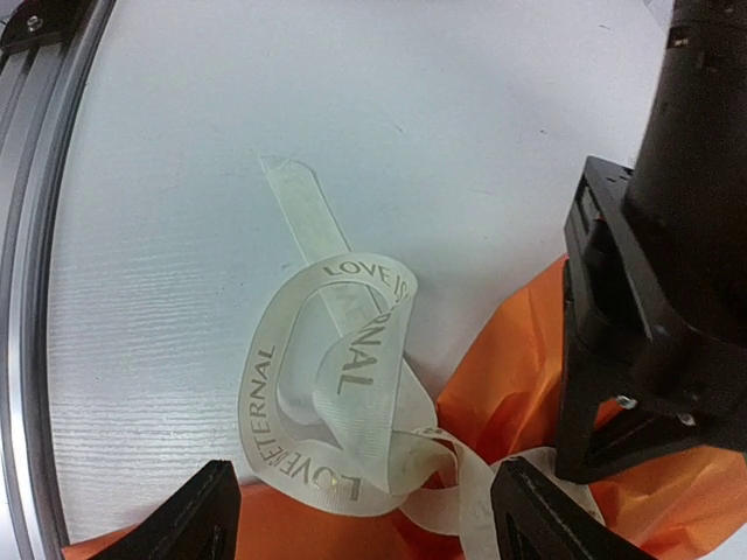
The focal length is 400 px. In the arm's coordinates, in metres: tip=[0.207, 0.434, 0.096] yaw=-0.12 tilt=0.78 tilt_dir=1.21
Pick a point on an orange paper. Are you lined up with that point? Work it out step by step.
Orange paper: at (678, 504)
Going straight down, the gripper lands at: (331, 448)
Gap right in the picture ≈ 0.166 m
Gap up in the picture ≈ -0.047 m
Picture right, in the arm's axes = (cos(yaw), sin(yaw)) = (cos(-0.12), sin(-0.12)) = (0.993, -0.120)
Picture up, in the arm's axes = (-sin(yaw), cos(yaw)) = (0.120, 0.993)
Move = gap right × picture right + gap up × picture up = 0.166 × (0.993, -0.120) + (-0.047) × (0.120, 0.993) = (0.159, -0.067) m
Target = tip + move = (0.207, 0.434) + (0.159, -0.067) = (0.366, 0.367) m
Length of the move = √(0.159² + (-0.067)²) = 0.173 m
Lined up (within 0.02 m)? 0.173 ≥ 0.02, so no
